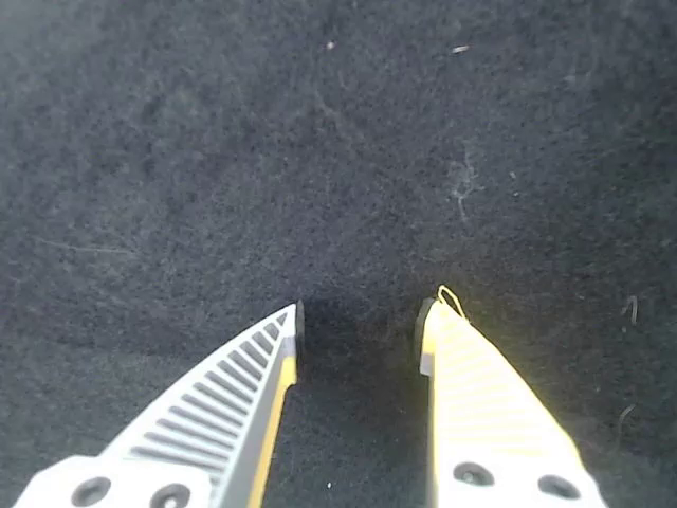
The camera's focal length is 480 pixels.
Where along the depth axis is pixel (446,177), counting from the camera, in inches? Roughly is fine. Around 4 in.
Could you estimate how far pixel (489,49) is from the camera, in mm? It's 99 mm away.
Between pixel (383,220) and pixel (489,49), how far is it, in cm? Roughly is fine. Best guess: 4 cm.
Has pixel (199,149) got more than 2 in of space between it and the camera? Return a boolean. True
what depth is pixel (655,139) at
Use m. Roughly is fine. Pixel (655,139) sits about 0.10 m away.
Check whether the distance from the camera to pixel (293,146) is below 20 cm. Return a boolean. True
